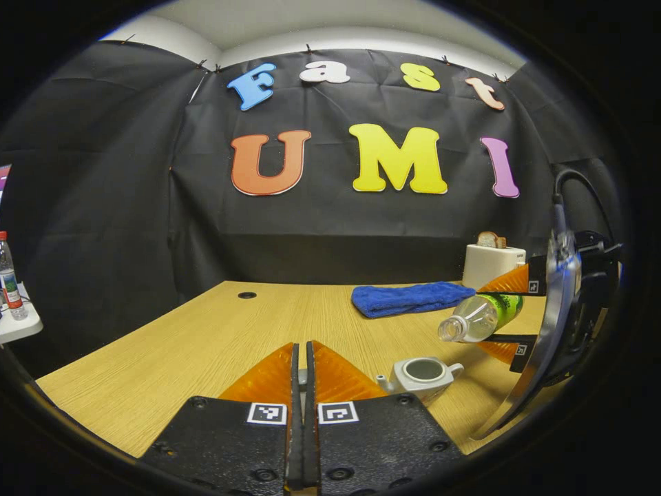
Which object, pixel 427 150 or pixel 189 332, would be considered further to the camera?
pixel 427 150

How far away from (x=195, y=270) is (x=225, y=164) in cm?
47.7

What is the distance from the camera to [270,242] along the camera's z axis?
698 millimetres

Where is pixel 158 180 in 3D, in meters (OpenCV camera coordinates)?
(-0.636, -0.304, 0.608)

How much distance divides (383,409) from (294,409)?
37 mm

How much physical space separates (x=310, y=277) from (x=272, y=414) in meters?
0.654

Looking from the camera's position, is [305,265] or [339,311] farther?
[305,265]

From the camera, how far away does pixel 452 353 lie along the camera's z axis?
27.3cm

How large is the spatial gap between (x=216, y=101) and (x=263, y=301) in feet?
3.128

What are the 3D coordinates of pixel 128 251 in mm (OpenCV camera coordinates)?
(-668, 8, 504)

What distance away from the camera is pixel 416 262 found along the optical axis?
0.690 m

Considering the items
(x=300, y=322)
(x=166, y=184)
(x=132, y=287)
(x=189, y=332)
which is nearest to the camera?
(x=189, y=332)

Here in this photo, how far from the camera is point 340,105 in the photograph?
2.228 ft

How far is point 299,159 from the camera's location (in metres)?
0.699

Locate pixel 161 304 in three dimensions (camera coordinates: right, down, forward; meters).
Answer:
(-0.633, 0.246, 0.627)

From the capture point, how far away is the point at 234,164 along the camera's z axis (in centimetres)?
70.0

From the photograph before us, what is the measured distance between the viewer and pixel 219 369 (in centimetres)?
22.7

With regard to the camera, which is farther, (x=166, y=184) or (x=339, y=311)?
(x=166, y=184)

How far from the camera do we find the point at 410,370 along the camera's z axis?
17.8 cm

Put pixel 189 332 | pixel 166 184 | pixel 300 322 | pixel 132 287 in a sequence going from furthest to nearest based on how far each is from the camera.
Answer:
pixel 166 184, pixel 132 287, pixel 300 322, pixel 189 332

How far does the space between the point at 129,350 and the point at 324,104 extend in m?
1.004

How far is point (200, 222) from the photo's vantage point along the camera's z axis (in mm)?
710

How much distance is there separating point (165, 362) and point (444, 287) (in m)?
0.628
